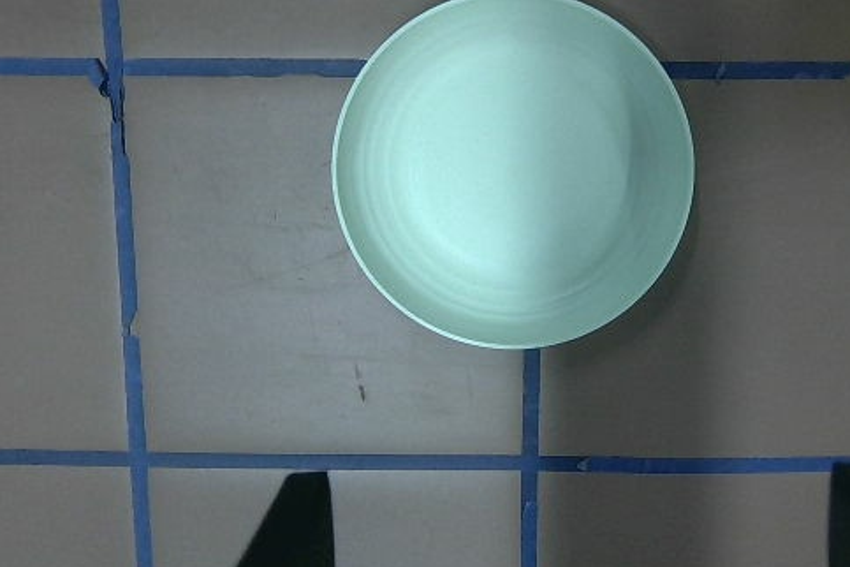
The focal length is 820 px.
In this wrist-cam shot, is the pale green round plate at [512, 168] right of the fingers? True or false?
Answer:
False.
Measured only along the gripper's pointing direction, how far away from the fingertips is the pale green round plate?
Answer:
12.5 inches.
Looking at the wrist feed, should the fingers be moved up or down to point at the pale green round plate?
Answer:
Up.
